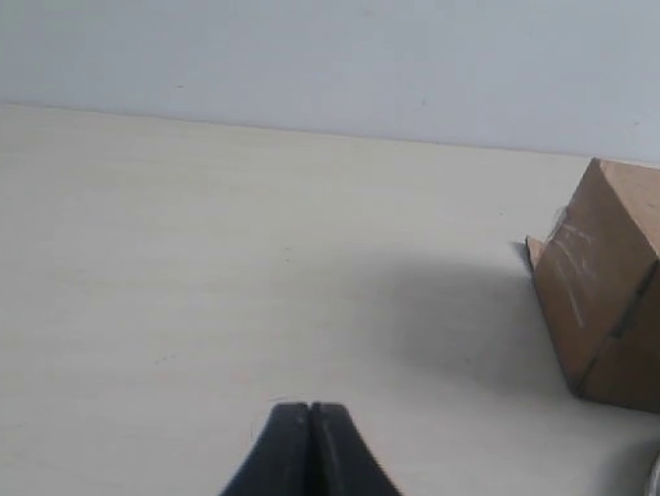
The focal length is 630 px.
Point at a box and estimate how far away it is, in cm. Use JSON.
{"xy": [629, 263], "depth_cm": 36.0}
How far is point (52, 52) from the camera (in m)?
0.619
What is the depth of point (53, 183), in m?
0.523
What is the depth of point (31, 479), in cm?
30.1
